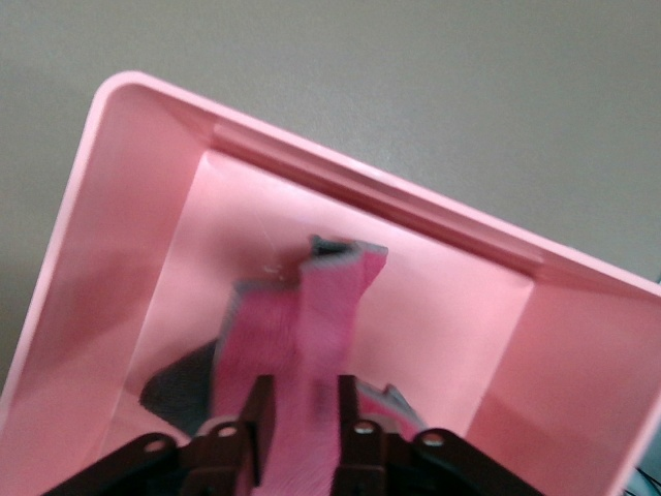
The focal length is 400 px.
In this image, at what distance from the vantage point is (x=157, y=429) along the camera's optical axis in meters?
0.248

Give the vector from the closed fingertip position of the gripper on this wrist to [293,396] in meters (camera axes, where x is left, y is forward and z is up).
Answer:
(0.006, 0.010, -0.004)

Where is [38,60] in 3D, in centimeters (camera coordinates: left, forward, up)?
(16.6, 22.3, 10.7)

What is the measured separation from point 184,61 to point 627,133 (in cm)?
26.7

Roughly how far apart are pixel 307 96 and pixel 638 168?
209 millimetres

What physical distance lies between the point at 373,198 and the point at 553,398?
0.141 m

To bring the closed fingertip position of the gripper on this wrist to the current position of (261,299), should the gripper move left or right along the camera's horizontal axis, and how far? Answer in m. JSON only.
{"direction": "left", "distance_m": 0.024}

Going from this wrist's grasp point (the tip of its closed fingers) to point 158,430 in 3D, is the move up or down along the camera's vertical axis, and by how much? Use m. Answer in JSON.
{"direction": "down", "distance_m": 0.053}

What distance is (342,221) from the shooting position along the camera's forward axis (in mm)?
235

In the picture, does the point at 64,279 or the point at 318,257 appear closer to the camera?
the point at 64,279

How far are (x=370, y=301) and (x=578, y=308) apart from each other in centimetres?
11.3

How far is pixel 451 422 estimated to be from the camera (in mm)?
261

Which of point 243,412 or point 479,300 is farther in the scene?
point 479,300

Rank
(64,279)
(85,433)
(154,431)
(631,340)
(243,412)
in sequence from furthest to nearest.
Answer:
(154,431) → (85,433) → (631,340) → (64,279) → (243,412)

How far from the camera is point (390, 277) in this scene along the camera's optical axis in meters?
0.245

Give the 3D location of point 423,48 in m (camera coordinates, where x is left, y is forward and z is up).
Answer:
(-0.053, 0.231, 0.117)

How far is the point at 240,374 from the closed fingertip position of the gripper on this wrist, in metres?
0.040

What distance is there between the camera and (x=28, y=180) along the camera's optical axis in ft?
0.754

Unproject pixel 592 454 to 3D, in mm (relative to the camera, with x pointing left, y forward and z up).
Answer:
(-116, 177, -91)

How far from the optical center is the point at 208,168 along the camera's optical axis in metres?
0.231

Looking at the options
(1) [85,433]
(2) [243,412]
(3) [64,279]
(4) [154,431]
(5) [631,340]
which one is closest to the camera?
(2) [243,412]

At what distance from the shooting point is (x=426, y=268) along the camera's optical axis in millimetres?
246

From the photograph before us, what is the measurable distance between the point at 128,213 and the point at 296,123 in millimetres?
105

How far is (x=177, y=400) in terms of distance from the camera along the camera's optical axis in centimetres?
22.0

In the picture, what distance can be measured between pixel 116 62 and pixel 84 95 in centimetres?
2.6

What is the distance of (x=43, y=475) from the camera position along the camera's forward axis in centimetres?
19.5

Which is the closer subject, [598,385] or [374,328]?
[598,385]
